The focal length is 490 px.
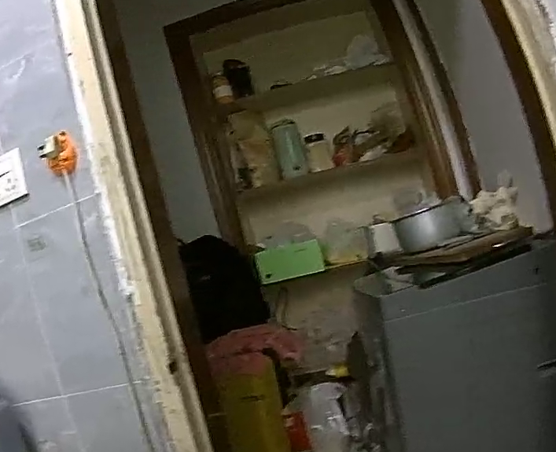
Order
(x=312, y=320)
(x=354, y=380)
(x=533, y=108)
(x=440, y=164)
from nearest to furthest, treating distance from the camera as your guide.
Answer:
(x=533, y=108) → (x=354, y=380) → (x=440, y=164) → (x=312, y=320)

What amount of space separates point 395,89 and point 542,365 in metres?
1.368

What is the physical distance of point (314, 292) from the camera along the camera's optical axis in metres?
1.998

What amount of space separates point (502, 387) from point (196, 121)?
5.046ft

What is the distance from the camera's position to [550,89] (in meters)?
0.662

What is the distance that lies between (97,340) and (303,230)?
4.461 feet

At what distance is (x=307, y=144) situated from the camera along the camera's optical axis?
2.027m

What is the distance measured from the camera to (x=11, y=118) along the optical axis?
736 millimetres

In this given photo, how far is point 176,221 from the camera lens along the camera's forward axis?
1992 mm

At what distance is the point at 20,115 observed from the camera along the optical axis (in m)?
0.734

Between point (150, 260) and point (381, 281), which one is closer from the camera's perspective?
point (150, 260)

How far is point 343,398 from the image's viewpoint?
162.0 centimetres

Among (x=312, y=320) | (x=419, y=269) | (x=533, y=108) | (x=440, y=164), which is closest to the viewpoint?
(x=533, y=108)

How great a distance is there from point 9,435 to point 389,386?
83.9cm

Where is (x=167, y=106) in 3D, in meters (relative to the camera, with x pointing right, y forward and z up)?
(-0.455, 2.012, 0.530)

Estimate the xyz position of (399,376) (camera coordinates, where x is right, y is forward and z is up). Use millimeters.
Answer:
(271, 994, -315)

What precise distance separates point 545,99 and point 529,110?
64 mm

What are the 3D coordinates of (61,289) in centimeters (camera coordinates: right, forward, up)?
(-34.5, 71.8, -9.2)

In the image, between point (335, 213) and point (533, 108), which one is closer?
point (533, 108)

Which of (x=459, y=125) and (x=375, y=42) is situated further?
(x=375, y=42)

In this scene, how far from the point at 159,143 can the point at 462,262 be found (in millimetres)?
1380

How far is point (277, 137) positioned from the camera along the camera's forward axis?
202.7cm

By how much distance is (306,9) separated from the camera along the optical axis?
2006 mm
